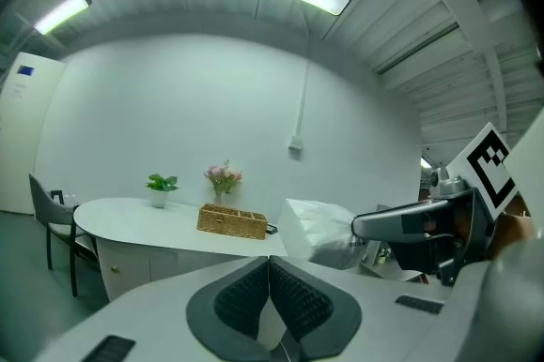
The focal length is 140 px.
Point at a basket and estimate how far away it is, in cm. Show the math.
Pixel: (215, 218)
Endpoints: (198, 215), (266, 228)
Apparent size = sqrt((266 - 198)**2 + (228 - 215)**2) = 69 px
True size ~ 30.5 cm
Depth = focal length * true size / apparent size = 140 * 30.5 / 69 = 61.9 cm
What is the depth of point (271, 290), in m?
0.098
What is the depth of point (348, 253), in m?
0.143
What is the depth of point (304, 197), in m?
1.083
